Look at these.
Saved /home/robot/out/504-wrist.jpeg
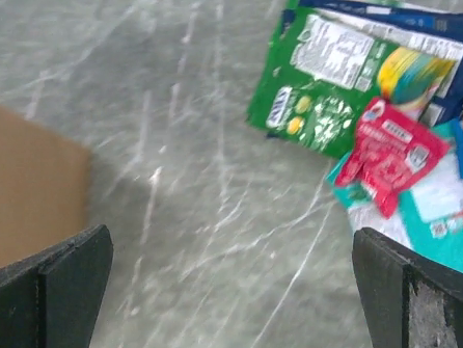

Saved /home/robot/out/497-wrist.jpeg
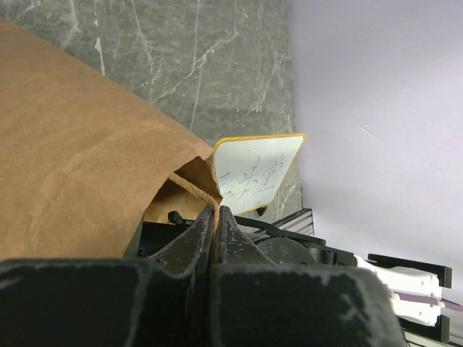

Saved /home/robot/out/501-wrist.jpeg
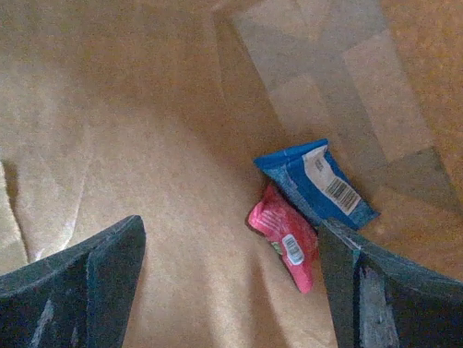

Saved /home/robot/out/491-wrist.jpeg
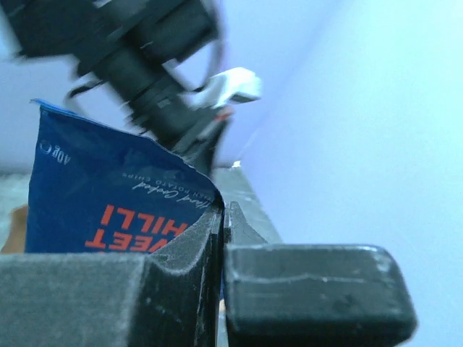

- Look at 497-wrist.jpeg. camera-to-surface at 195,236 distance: 9.6 centimetres
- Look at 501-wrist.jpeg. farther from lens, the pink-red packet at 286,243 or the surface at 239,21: the surface at 239,21
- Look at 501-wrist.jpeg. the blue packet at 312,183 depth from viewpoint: 31.4 centimetres
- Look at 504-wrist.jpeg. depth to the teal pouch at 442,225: 37.5 centimetres
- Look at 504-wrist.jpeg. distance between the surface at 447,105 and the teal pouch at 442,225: 12.0 centimetres
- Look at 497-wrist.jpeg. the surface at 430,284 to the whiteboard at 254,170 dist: 35.1 centimetres
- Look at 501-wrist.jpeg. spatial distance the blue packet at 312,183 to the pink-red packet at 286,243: 6.3 centimetres
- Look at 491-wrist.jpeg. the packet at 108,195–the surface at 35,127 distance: 60.9 centimetres
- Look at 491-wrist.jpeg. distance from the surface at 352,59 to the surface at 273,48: 20.1 centimetres
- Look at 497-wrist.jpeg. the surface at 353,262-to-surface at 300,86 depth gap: 65.9 centimetres
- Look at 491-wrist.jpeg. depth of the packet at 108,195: 14.4 centimetres
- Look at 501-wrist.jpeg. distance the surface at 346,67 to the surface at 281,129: 8.0 centimetres
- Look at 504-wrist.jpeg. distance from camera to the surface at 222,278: 46.2 centimetres
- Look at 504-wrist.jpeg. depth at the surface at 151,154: 52.9 centimetres
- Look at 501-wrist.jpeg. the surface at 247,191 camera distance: 28.7 centimetres
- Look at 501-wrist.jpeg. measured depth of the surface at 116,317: 11.8 centimetres
